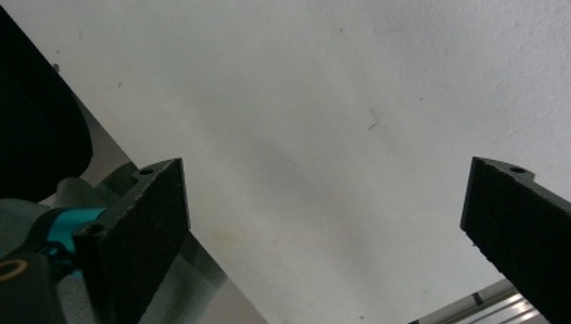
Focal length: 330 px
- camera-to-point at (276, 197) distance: 15.1 centimeters
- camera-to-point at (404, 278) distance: 16.3 centimeters
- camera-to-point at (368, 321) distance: 17.2 centimeters
